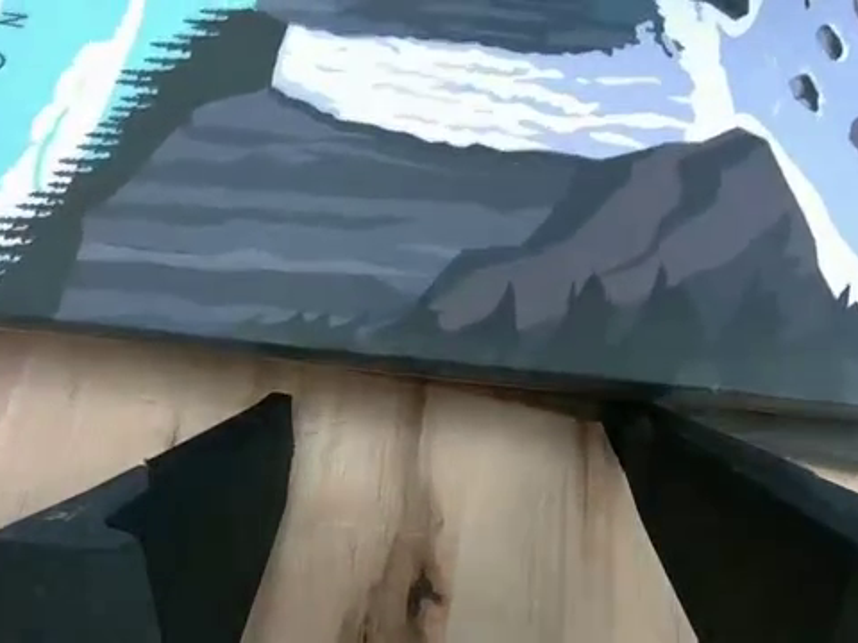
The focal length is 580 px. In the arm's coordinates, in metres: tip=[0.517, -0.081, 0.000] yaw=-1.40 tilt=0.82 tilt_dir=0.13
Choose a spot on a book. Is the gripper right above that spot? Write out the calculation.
Book: at (560, 195)
Where the gripper would land: (462, 427)
Offset right in the picture: about 0.015 m
Offset up in the picture: about 0.034 m
Picture right, in the arm's axes = (cos(yaw), sin(yaw)) = (cos(-1.40), sin(-1.40)) = (0.170, -0.985)
Picture up, in the arm's axes = (-sin(yaw), cos(yaw)) = (0.985, 0.170)
Move = offset right * picture right + offset up * picture up = 0.015 * (0.170, -0.985) + 0.034 * (0.985, 0.170) = (0.036, -0.009) m
Goal = tip + move = (0.517, -0.081) + (0.036, -0.009) = (0.553, -0.090) m
Length of the move = sqrt(0.036^2 + (-0.009)^2) = 0.037 m
Lined up (within 0.02 m)? 0.037 >= 0.02, so no
